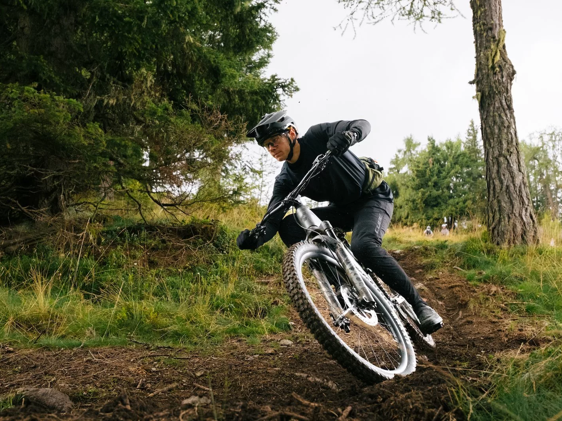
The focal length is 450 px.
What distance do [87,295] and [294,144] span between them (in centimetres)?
376

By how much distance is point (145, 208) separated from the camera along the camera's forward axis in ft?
25.0

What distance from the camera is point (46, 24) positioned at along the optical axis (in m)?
7.46

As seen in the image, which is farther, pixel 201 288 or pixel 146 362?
pixel 201 288

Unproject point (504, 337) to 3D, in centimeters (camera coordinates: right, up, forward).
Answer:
(205, -116, 405)

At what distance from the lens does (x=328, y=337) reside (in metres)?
2.50

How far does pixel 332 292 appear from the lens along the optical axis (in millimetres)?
3110

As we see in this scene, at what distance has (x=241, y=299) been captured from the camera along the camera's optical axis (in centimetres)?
559

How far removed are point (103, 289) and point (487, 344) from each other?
4.56m

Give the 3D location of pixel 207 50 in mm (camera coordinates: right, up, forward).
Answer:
(-1403, 3079, 8570)

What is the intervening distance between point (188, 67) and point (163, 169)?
276 cm

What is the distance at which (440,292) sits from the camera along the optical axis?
624 centimetres

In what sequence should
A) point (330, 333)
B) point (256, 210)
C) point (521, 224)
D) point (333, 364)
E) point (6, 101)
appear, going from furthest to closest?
point (256, 210), point (521, 224), point (6, 101), point (333, 364), point (330, 333)

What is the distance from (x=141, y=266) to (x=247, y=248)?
351 centimetres

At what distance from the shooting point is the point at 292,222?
363cm

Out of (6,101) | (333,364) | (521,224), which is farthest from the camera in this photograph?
(521,224)

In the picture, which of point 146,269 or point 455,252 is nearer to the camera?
point 146,269

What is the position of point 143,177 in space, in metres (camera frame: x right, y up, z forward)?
(-2.06, 0.49, 6.74)

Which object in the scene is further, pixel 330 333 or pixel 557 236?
pixel 557 236

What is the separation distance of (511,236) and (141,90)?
22.4ft

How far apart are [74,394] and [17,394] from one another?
0.32 meters

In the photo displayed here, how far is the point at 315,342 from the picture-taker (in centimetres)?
444

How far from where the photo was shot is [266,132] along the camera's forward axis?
337 centimetres
